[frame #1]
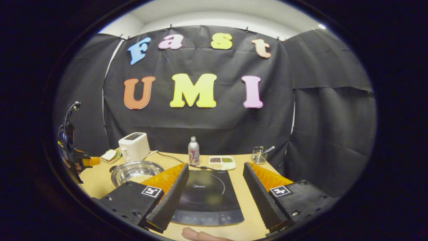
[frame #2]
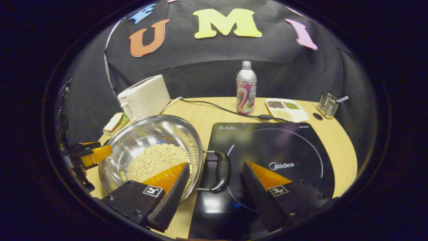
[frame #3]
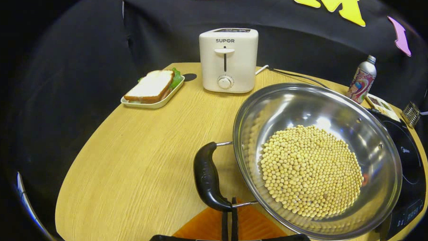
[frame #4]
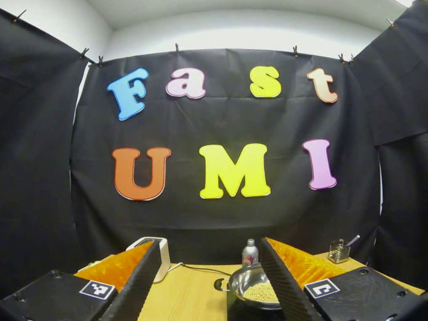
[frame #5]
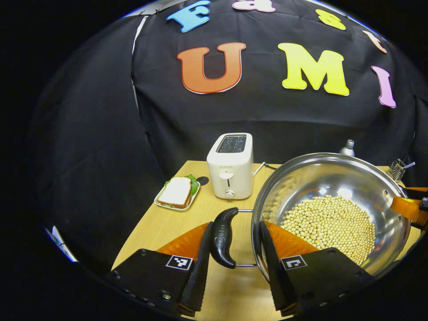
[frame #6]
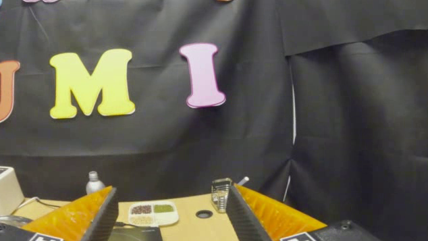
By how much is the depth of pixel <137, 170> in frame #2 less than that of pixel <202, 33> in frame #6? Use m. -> 0.725 metres
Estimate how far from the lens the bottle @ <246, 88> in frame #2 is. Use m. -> 0.302 metres
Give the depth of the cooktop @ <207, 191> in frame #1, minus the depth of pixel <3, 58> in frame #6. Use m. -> -0.219 metres
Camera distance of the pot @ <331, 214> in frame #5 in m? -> 0.144 metres
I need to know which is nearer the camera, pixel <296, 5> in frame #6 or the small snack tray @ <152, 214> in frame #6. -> the small snack tray @ <152, 214> in frame #6
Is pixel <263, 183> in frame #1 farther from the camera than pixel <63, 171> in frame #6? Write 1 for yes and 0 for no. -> 0
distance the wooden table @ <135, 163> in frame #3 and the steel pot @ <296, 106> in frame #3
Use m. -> 0.294 metres
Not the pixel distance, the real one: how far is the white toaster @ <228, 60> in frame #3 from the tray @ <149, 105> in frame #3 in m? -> 0.192 metres
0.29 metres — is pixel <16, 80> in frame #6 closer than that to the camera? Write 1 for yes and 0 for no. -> 0
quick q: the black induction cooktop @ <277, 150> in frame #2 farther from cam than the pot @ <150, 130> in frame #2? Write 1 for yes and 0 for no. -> 0
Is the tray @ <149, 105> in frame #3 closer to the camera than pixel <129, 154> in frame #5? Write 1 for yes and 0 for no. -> 1
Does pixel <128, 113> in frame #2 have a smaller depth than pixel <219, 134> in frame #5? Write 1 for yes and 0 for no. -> 1
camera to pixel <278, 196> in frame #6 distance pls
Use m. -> 1.045 metres
